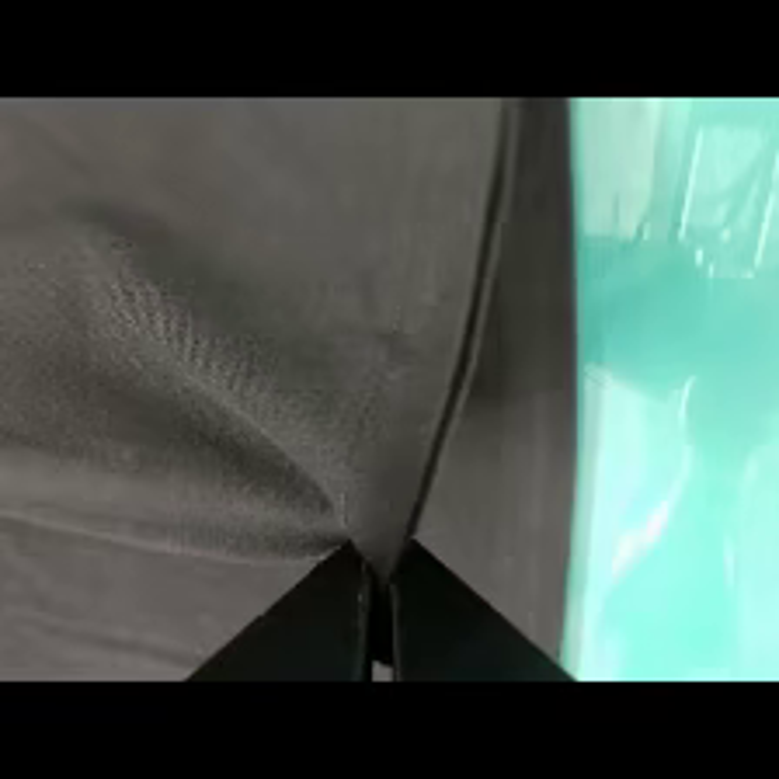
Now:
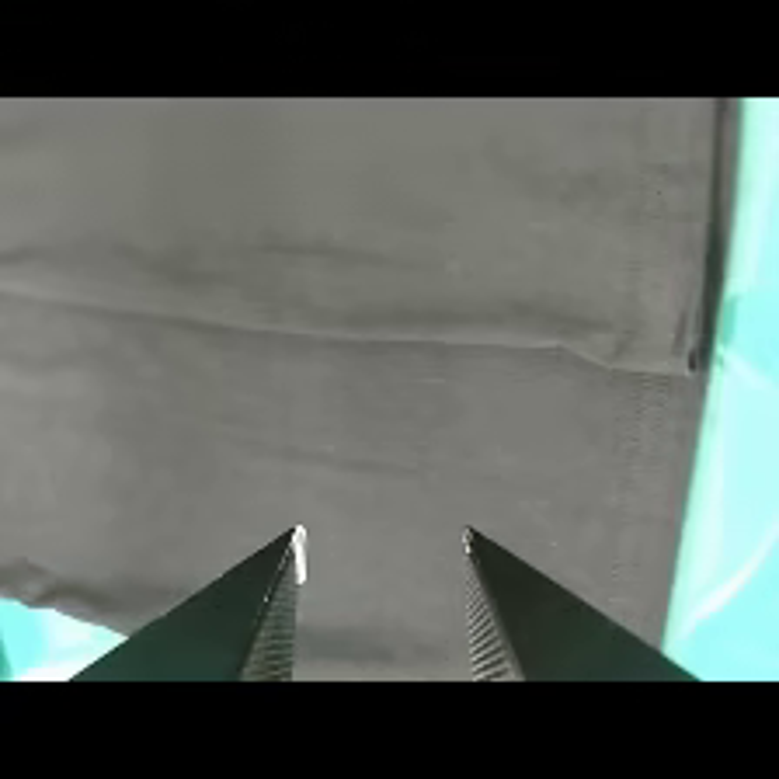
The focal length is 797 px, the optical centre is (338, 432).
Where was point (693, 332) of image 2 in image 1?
[549, 540]
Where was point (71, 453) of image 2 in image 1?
out of view
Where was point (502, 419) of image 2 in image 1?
hidden
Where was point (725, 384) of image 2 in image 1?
[589, 593]
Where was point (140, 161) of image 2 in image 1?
out of view
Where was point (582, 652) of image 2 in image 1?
on the gripper
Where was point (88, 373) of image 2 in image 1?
out of view
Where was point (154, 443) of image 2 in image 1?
out of view
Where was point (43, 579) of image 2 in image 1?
out of view
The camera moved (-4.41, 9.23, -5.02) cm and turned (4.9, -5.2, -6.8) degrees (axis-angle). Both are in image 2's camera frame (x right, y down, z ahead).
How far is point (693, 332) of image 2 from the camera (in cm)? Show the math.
Same point in image 1: (549, 540)
Lens distortion: small
With the camera's turn undone = (549, 540) rotated by (-4.9, 5.2, 6.8) degrees = (613, 644)
Disparity in y = 644 - 332 = 312 px
Pixels from centre = 644 - 432 = 212 px
Depth = (focal length · move down - pixels from centre · move ahead) / disparity = (797 · 9.23 - 212 · (-5.02)) / 312 = (7356.31 - (-1064.24)) / 312 = 8420.55 / 312 = 27.0 cm
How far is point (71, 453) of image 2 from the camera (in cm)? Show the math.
Same point in image 1: out of view, so can't triangulate
Depth ≈ 42.6 cm
